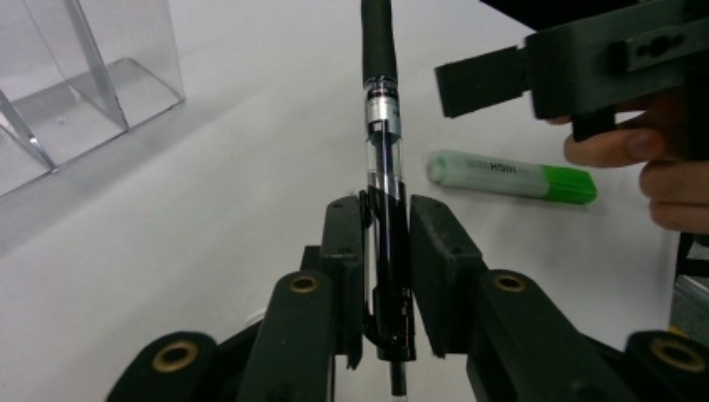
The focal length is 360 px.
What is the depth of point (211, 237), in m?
0.186
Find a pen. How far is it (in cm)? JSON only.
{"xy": [390, 325], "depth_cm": 8.4}
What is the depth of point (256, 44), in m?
0.284
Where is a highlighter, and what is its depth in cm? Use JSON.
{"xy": [459, 170], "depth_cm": 23.1}
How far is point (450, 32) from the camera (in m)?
0.364
